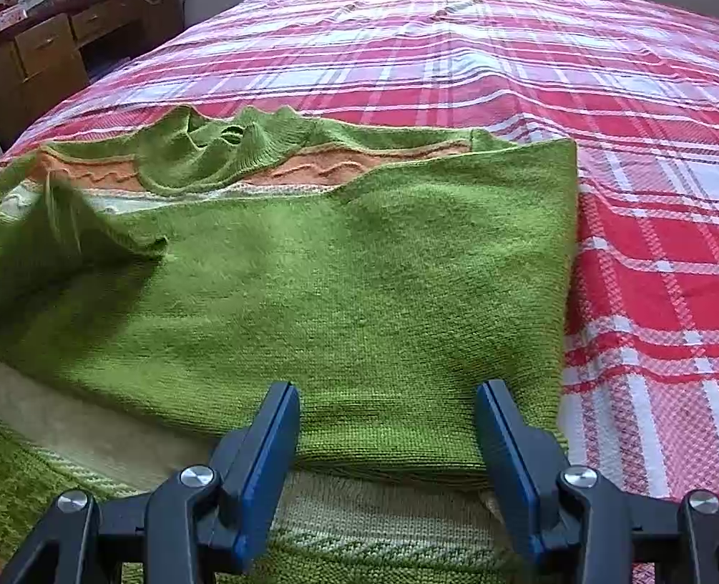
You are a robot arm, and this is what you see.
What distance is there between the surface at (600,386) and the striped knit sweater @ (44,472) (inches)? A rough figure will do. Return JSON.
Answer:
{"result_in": 8}
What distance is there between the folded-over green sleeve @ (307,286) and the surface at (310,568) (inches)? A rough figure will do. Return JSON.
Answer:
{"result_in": 4}
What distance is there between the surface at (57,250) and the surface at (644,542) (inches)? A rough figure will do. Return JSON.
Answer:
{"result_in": 9}
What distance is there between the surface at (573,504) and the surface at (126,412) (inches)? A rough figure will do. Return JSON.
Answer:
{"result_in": 5}
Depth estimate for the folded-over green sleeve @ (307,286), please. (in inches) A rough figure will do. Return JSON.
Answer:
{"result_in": 6}
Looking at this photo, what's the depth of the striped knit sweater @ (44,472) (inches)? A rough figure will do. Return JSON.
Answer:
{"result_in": 5}
